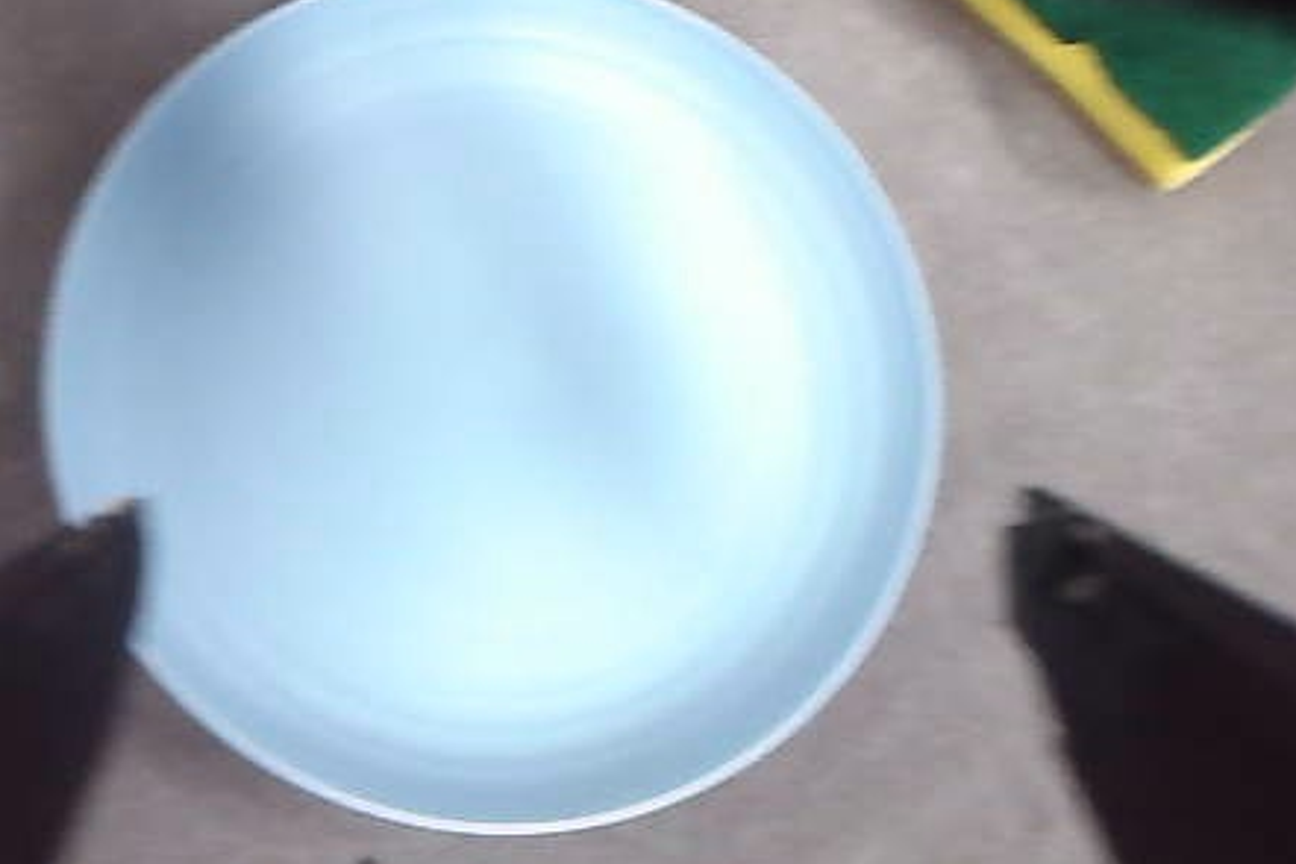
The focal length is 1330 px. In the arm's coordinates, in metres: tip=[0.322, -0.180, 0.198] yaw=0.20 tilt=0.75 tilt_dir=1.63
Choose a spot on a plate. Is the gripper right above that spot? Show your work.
Plate: pixel (489, 318)
Spot straight below the gripper: (482, 686)
Error right in the picture ≈ 0.000 m
Error up in the picture ≈ 0.086 m
Picture right, in the arm's axes = (cos(yaw), sin(yaw)) = (cos(0.20), sin(0.20)) = (0.980, 0.199)
Picture up, in the arm's axes = (-sin(yaw), cos(yaw)) = (-0.199, 0.980)
Move = error right × picture right + error up × picture up = 0.000 × (0.980, 0.199) + 0.086 × (-0.199, 0.980) = (-0.017, 0.084) m
Goal = tip + move = (0.322, -0.180) + (-0.017, 0.084) = (0.305, -0.096) m
Length of the move = √((-0.017)² + 0.084²) = 0.086 m
Lined up (within 0.02 m)? 0.086 ≥ 0.02, so no
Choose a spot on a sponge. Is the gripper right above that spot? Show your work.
Sponge: pixel (1176, 77)
Spot straight below the gripper: (482, 686)
Error right in the picture ≈ 0.176 m
Error up in the picture ≈ 0.151 m
Picture right, in the arm's axes = (cos(yaw), sin(yaw)) = (cos(0.20), sin(0.20)) = (0.980, 0.199)
Picture up, in the arm's axes = (-sin(yaw), cos(yaw)) = (-0.199, 0.980)
Move = error right × picture right + error up × picture up = 0.176 × (0.980, 0.199) + 0.151 × (-0.199, 0.980) = (0.142, 0.183) m
Goal = tip + move = (0.322, -0.180) + (0.142, 0.183) = (0.464, 0.003) m
Length of the move = √(0.142² + 0.183²) = 0.232 m
Lined up (within 0.02 m)? 0.232 ≥ 0.02, so no
